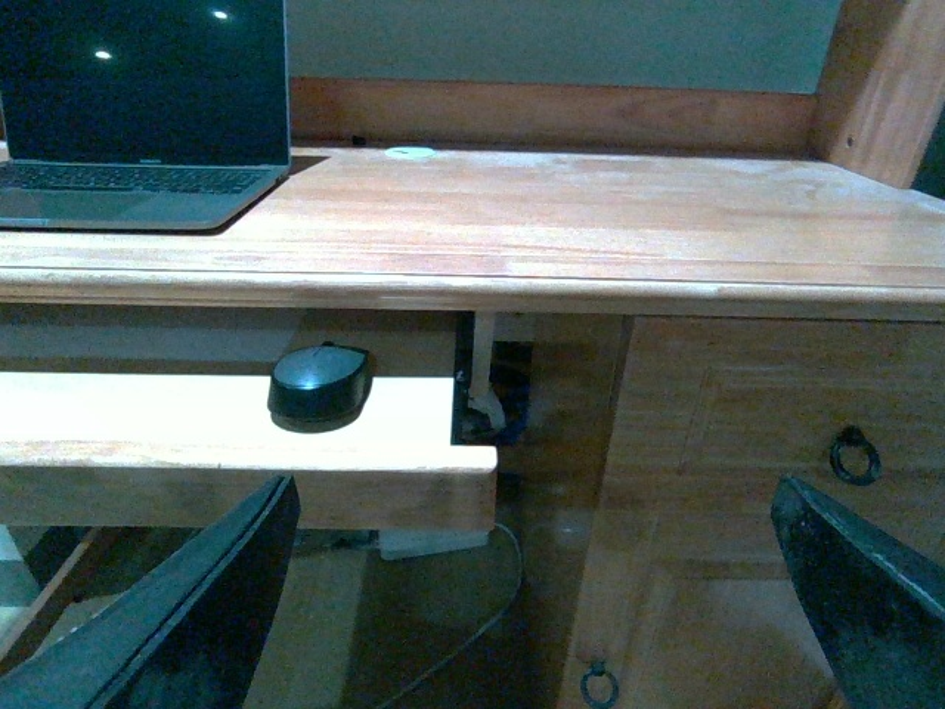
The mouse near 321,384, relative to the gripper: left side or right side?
left
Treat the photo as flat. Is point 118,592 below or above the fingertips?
below
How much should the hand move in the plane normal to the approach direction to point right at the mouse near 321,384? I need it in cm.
left 10.1 centimeters and down 12.2 centimeters
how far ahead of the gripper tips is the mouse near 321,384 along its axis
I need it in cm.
22.7 centimeters
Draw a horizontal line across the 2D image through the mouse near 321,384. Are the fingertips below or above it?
below
